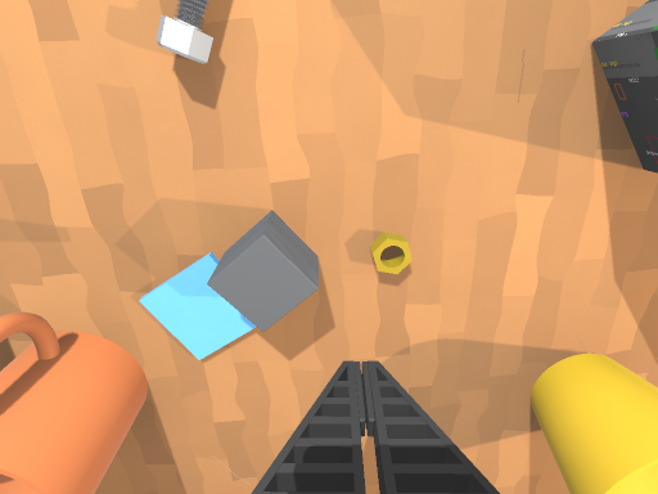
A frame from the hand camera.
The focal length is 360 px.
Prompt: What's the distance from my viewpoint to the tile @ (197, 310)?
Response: 0.208 m

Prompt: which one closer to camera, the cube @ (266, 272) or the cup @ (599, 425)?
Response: the cube

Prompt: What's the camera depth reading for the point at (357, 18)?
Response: 0.158 m

